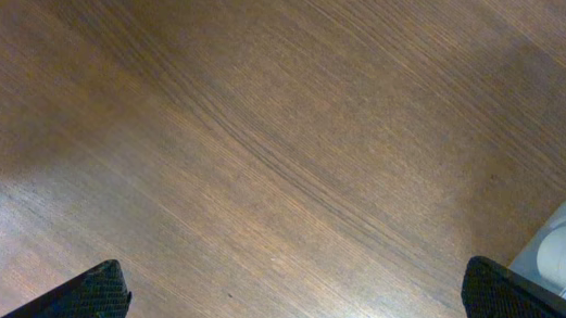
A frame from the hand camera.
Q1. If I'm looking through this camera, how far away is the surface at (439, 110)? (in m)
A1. Its depth is about 0.357 meters.

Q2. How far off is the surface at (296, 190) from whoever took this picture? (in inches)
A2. The surface at (296, 190) sits about 14.9 inches away.

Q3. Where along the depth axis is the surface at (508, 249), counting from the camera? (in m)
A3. Roughly 0.365 meters from the viewpoint.

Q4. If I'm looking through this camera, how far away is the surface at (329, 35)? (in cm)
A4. Its depth is about 35.9 centimeters.

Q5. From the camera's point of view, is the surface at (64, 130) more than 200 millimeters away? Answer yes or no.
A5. yes

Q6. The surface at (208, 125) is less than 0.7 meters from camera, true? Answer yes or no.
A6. yes

